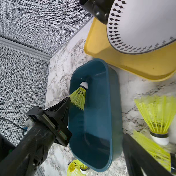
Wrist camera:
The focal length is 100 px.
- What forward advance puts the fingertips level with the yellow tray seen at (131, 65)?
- 17.8cm.
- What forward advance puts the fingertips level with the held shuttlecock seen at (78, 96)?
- 19.1cm.
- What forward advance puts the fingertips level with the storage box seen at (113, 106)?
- 11.2cm.
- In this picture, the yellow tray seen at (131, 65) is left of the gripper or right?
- Right.
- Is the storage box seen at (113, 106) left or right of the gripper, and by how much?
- Right 7.6cm.
